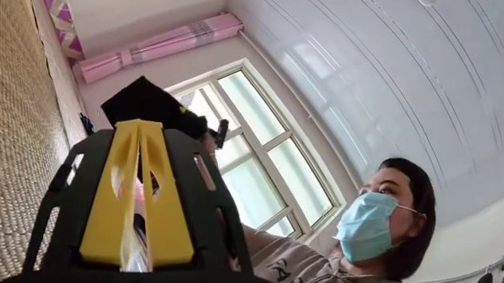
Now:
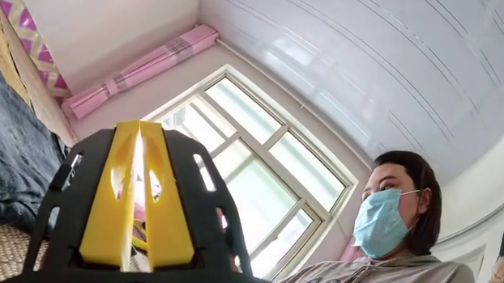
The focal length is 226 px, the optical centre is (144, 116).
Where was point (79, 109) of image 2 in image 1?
[90, 74]
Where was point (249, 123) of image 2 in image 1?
[253, 121]
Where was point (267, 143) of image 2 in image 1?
[267, 145]
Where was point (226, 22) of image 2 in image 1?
[252, 15]
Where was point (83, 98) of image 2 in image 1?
[96, 63]
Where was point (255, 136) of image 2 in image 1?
[257, 135]
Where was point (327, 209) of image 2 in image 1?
[310, 223]
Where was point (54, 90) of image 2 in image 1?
[68, 51]
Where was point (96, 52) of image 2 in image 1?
[117, 20]
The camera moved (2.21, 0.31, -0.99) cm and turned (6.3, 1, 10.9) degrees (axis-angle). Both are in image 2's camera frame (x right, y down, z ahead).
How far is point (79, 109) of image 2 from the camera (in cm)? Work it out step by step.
Match in image 1: (90, 74)
Lens distortion: small
Corrected for the turn = (90, 74) rotated by (-6.3, -1, -10.9) degrees = (82, 110)
Parallax in x = 82 − 79 = 3 px, too small to triangulate
Estimated depth ≈ 240.8 cm
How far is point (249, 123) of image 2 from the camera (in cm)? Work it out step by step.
Match in image 1: (253, 121)
Lens distortion: too large to triangulate
Estimated depth ≈ 249.7 cm
